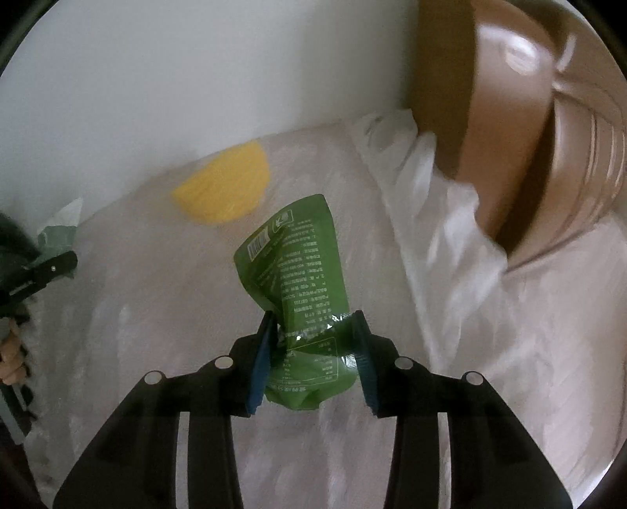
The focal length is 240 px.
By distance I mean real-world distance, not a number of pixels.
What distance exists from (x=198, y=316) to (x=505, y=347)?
0.724 ft

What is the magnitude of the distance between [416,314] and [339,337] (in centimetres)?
7.5

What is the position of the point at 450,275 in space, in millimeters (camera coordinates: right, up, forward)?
(94, -12, 146)

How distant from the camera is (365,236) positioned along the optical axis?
172 millimetres

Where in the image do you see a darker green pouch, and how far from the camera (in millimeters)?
(298, 282), 98 millimeters

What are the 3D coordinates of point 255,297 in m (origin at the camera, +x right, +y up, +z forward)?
(-0.028, -0.019, 0.115)

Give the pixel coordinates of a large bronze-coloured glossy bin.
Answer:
(521,129)

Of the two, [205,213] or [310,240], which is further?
[205,213]

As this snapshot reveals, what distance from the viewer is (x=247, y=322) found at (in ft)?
0.518

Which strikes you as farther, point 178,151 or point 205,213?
point 178,151

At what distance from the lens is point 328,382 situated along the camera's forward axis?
0.091 meters

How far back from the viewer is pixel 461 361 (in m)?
0.122

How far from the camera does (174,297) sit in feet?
0.568

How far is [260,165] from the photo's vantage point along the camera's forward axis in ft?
0.615

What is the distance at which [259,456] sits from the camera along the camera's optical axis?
0.116m

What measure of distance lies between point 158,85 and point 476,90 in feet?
1.013

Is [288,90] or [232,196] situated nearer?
[232,196]

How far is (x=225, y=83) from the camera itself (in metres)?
0.196

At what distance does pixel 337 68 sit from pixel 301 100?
0.058m
